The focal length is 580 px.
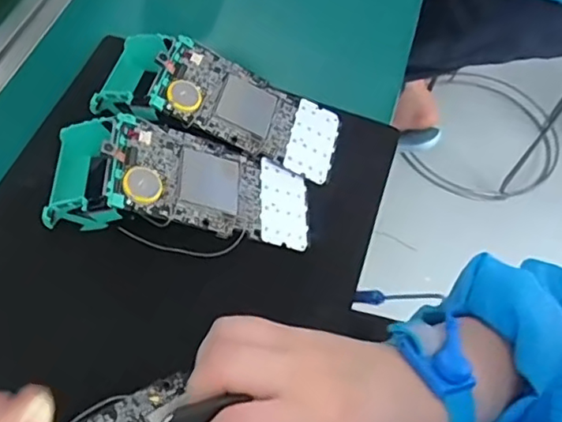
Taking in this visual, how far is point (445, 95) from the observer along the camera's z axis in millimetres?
1429

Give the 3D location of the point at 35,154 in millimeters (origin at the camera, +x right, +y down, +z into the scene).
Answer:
(-178, -41, 394)

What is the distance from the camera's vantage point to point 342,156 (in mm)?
431

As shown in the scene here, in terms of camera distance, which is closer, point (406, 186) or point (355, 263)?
point (355, 263)

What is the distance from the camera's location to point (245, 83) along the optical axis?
417 millimetres

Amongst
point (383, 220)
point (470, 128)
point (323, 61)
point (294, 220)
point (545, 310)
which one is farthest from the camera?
point (470, 128)

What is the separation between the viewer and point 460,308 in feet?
1.217

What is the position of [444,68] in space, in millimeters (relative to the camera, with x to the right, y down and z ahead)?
(264, -237, 986)

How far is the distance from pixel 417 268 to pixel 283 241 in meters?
0.922

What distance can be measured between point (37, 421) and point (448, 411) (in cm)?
19.1

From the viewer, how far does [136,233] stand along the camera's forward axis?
36.0 cm

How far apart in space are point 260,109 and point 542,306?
0.693 ft

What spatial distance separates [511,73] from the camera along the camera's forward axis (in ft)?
4.308

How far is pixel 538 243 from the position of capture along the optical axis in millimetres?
1384

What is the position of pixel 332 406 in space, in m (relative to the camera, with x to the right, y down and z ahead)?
(0.021, 0.084, 0.263)

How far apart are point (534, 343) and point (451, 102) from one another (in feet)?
3.878

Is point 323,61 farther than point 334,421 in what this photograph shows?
Yes

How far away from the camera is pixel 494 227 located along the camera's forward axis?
1.308 meters

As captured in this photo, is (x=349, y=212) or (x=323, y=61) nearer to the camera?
(x=349, y=212)

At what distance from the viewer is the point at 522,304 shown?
347mm

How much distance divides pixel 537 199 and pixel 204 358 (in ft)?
3.896

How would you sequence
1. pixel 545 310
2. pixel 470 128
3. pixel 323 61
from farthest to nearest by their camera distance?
pixel 470 128, pixel 323 61, pixel 545 310

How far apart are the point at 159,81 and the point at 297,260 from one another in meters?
0.151
